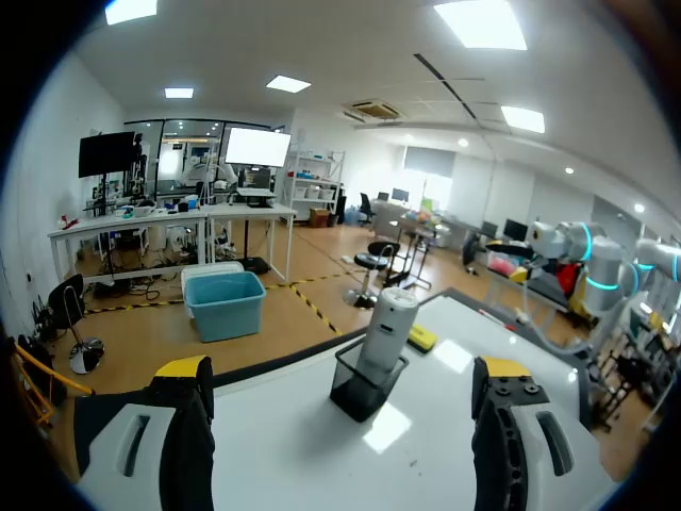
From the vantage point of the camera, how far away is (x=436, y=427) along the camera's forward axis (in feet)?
0.878

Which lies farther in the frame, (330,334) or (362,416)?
(330,334)

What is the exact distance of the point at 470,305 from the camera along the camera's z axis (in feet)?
2.312

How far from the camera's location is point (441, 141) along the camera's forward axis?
4142 millimetres

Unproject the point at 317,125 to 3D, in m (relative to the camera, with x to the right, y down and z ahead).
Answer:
(-0.626, -3.071, 4.305)

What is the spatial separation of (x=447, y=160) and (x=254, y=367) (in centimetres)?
534.0

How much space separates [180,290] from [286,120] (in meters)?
4.308

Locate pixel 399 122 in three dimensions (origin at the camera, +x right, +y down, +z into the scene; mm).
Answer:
(1132, -2964, 3999)

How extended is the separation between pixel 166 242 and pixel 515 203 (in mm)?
5967

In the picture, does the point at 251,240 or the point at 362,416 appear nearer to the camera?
the point at 362,416

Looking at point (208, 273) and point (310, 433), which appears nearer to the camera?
point (310, 433)

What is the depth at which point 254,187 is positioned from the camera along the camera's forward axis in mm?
2050

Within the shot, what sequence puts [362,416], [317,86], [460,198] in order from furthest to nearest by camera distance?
[460,198]
[317,86]
[362,416]

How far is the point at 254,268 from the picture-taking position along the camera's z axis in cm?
224.3

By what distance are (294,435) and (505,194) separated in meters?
4.885

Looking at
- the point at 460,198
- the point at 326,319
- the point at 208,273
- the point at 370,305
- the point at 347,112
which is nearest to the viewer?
the point at 208,273

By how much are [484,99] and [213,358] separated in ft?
12.603

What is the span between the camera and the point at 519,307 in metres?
2.480

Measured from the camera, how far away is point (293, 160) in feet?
14.413

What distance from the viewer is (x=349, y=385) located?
10.49 inches

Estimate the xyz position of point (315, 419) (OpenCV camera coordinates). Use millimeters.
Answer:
(-44, 225, 265)

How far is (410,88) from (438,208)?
2.915 meters

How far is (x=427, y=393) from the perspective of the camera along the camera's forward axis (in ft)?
1.111
